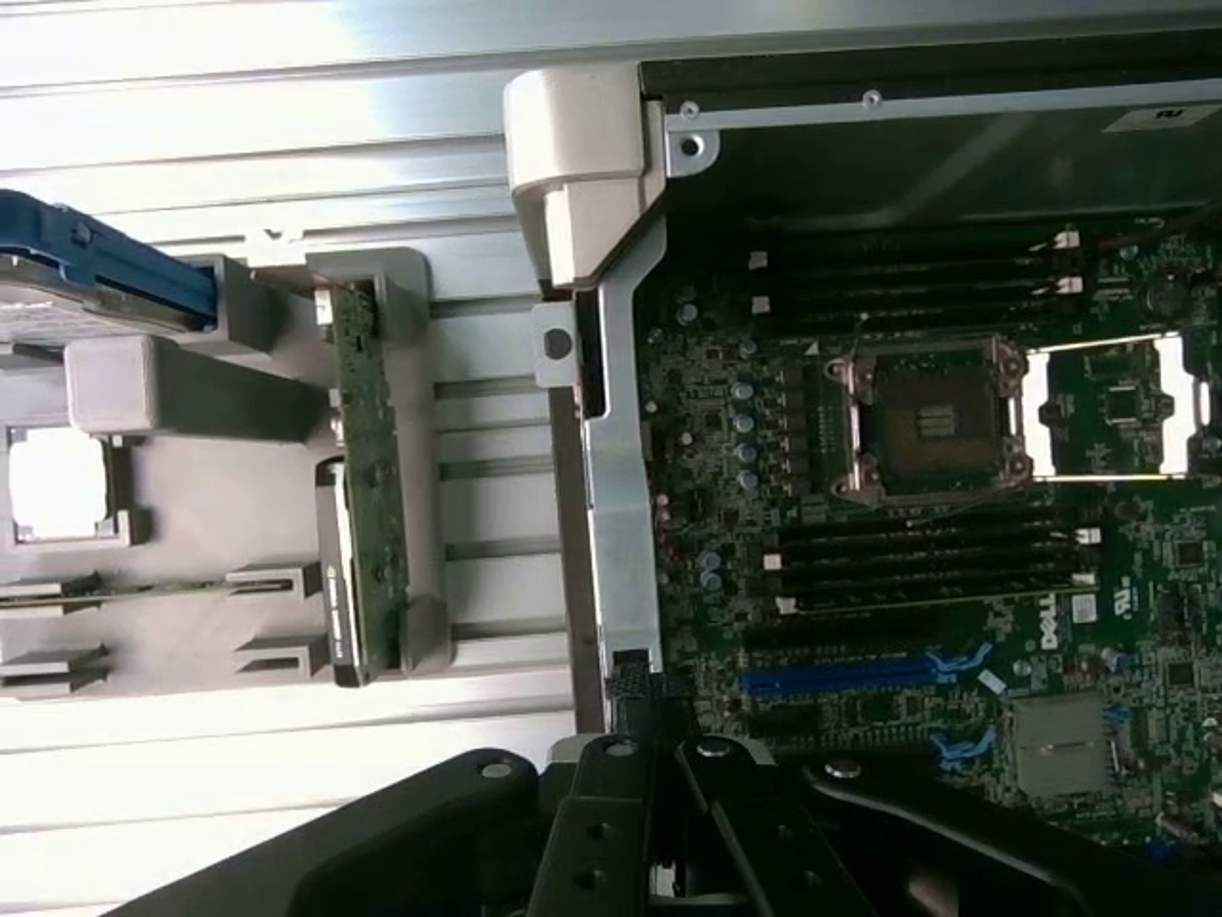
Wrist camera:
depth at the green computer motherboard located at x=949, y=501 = 356 millimetres
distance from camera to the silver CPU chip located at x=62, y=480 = 350 millimetres
